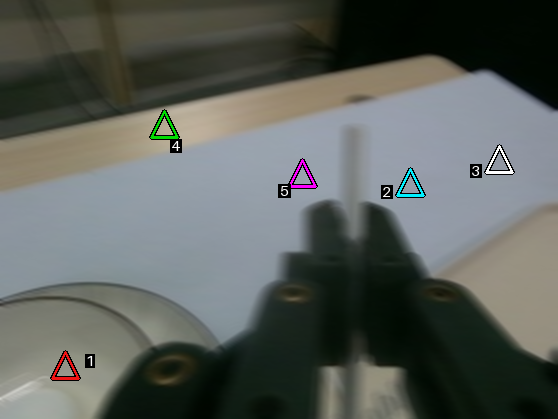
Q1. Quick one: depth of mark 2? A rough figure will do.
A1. Approximately 382 millimeters.

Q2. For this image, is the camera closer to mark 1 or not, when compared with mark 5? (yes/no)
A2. yes

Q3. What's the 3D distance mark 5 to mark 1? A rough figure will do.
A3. Looks like 244 millimeters.

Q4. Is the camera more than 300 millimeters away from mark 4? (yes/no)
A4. yes

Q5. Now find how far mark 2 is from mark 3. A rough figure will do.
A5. About 137 millimeters.

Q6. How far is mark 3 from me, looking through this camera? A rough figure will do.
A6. Looks like 427 millimeters.

